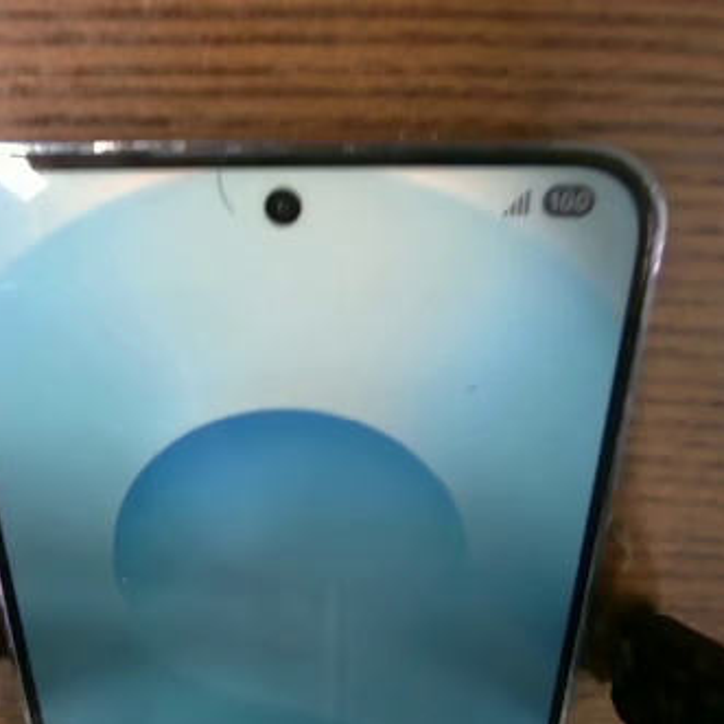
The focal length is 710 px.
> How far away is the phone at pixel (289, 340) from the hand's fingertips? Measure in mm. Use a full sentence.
The Euclidean distance from the gripper fingertips to the phone at pixel (289, 340) is 45 mm.
